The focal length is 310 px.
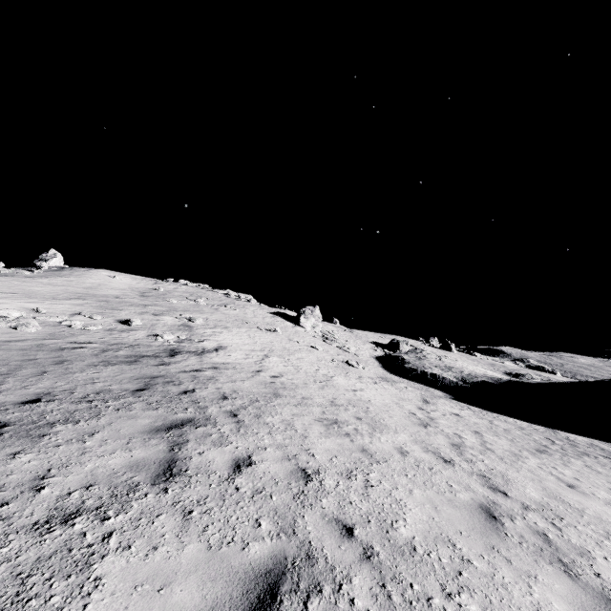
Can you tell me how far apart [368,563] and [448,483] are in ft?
11.2

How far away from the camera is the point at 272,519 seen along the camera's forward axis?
3875 millimetres

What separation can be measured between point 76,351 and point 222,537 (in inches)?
472

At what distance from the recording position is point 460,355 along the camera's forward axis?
64.9m

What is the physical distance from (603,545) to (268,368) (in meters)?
12.8

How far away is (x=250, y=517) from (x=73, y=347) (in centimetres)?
1250

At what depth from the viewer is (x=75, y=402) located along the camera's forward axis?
6668mm

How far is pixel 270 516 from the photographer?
12.9 feet

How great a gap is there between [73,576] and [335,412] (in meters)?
7.62

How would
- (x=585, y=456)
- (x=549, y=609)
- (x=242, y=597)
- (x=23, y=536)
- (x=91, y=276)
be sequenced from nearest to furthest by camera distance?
(x=242, y=597) → (x=23, y=536) → (x=549, y=609) → (x=585, y=456) → (x=91, y=276)

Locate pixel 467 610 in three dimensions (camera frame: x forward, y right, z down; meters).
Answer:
(3.01, 1.59, 3.00)

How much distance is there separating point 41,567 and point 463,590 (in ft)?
13.6

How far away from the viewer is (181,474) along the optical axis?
454cm

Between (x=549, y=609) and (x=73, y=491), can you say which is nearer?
(x=549, y=609)

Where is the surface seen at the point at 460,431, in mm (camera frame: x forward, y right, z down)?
(11156, 5665, 4619)

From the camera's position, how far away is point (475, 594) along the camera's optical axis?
3.25 metres

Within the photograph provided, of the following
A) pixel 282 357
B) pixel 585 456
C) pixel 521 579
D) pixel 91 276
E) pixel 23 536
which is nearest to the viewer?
pixel 23 536

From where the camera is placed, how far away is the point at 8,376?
25.8 feet

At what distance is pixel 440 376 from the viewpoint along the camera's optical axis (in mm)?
27188

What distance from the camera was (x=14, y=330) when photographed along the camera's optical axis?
13453 mm

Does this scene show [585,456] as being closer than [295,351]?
Yes

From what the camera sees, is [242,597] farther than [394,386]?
No

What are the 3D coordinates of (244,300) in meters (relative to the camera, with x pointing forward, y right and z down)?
(44.12, -8.76, -0.76)
